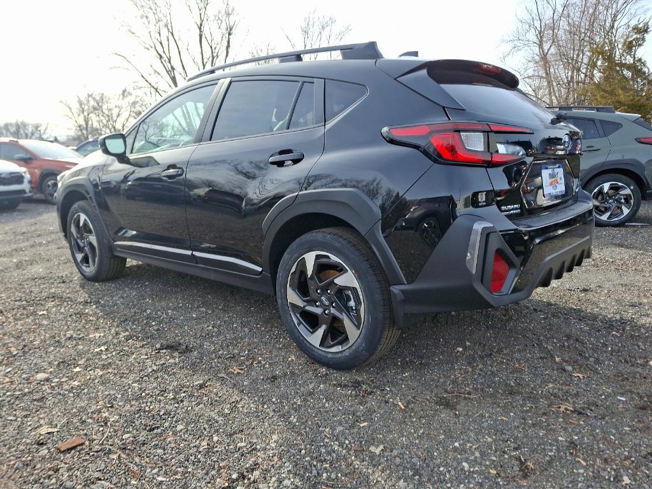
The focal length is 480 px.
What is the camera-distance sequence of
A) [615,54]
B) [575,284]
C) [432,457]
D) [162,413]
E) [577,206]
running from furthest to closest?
[615,54], [575,284], [577,206], [162,413], [432,457]

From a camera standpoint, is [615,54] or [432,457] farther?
[615,54]

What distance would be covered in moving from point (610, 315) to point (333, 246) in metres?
2.28

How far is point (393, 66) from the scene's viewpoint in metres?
2.57

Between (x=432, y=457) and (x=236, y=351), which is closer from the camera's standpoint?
(x=432, y=457)

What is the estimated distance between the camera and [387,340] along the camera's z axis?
2547mm

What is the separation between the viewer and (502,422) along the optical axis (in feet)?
7.36

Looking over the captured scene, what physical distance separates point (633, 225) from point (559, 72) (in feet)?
68.0

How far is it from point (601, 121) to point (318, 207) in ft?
20.4

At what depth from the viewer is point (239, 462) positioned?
2014 millimetres

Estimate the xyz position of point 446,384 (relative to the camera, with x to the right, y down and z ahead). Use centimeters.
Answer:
(66, 76, 261)

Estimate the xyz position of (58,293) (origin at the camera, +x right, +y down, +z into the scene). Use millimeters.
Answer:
(-2444, 451, 4391)

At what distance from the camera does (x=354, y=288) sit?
257 centimetres

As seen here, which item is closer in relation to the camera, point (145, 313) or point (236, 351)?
point (236, 351)

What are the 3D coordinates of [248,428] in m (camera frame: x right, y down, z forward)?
(-0.36, 0.86, 2.25)

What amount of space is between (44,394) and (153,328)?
3.11ft

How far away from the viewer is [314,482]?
6.22 ft

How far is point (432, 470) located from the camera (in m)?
1.94

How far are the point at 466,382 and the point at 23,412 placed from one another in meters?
2.30

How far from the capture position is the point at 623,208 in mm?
6961

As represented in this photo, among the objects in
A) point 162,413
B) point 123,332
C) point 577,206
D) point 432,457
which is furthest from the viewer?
point 123,332

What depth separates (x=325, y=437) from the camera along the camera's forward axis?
2180 millimetres

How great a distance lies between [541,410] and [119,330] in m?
2.79
